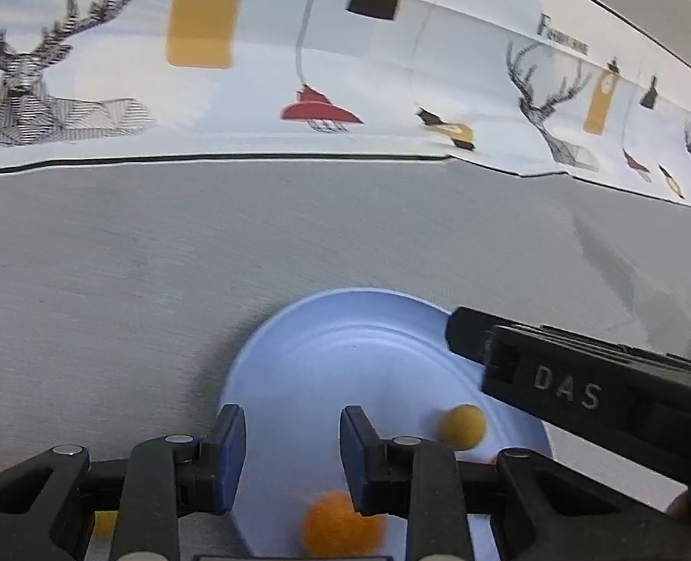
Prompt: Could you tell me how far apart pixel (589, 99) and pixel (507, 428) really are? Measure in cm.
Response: Taking depth into account, pixel (589, 99) and pixel (507, 428) are 61.3 cm apart.

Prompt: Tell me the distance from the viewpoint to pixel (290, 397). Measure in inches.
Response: The camera is separated from pixel (290, 397) by 10.1 in.

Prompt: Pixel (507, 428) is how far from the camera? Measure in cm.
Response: In this image, the depth of pixel (507, 428) is roughly 29.9 cm.

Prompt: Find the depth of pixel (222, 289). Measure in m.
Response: From the viewpoint of this photo, pixel (222, 289) is 0.290 m away.

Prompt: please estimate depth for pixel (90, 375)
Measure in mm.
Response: Along the camera's viewing axis, pixel (90, 375) is 225 mm out.

